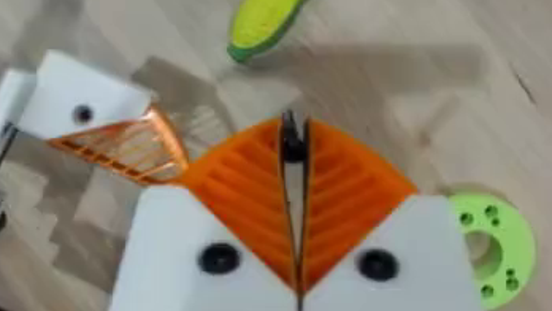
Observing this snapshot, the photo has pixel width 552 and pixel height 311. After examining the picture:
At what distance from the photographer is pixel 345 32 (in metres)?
0.432

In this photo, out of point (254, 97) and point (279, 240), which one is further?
point (254, 97)

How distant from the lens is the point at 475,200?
43.0cm

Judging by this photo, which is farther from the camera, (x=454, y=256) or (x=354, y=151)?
(x=354, y=151)

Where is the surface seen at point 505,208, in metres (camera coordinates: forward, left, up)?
(0.429, -0.169, -0.039)

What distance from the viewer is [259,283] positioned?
0.136 meters

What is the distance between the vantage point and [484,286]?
439mm

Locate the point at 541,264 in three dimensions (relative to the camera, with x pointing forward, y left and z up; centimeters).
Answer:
(45.6, -20.7, -8.4)

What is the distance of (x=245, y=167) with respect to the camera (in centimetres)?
17.2

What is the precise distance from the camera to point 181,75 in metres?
0.440

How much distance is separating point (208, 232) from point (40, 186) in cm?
34.8

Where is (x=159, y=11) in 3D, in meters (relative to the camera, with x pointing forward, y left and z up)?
(0.433, 0.088, 0.109)

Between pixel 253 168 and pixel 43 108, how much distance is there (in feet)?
0.465

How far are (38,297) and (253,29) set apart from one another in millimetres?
272

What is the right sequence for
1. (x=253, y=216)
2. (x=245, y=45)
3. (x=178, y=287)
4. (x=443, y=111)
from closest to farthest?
(x=178, y=287), (x=253, y=216), (x=245, y=45), (x=443, y=111)

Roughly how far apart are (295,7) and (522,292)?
0.283 meters

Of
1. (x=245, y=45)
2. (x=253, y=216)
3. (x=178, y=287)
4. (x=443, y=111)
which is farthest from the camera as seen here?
(x=443, y=111)

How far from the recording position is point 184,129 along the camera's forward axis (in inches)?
17.58

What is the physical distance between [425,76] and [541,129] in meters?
0.098

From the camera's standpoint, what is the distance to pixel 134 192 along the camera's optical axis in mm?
455

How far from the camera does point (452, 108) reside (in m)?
0.439

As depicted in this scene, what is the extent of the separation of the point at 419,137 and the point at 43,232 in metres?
0.301
